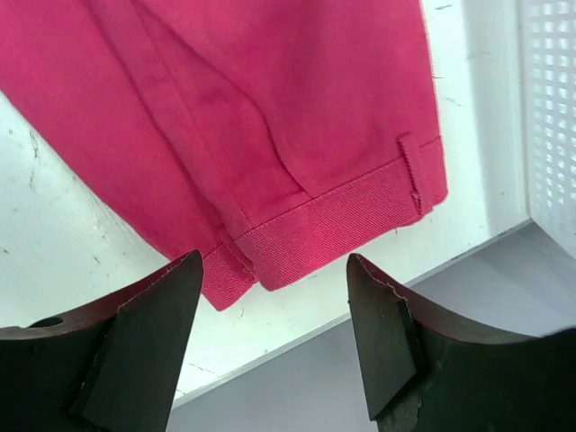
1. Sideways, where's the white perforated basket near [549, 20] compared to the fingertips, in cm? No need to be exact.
18 centimetres to the right
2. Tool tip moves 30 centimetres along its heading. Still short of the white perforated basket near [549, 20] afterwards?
no
